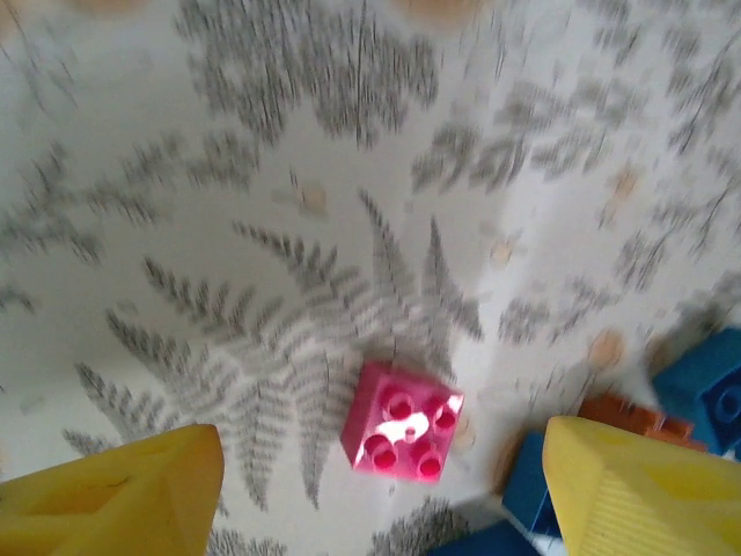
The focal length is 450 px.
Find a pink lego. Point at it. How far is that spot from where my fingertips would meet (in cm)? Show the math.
Where the fingertips would meet: at (383, 443), depth ≈ 9.4 cm
Pink lego: at (402, 417), depth ≈ 14.1 cm
Forward = object depth - fingertip depth = 14.1 - 9.4 = 4.7 cm
Right of the fingertips ≈ 0.7 cm
Down from the fingertips ≈ 0.9 cm
Total distance = sqrt(forward^2 + right^2 + down^2) = sqrt(4.7^2 + 0.7^2 + 0.9^2) = 4.8 cm
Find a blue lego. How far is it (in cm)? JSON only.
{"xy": [698, 390], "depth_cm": 18.4}
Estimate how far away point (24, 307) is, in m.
0.132
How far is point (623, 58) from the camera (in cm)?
17.9
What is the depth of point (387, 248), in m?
0.160
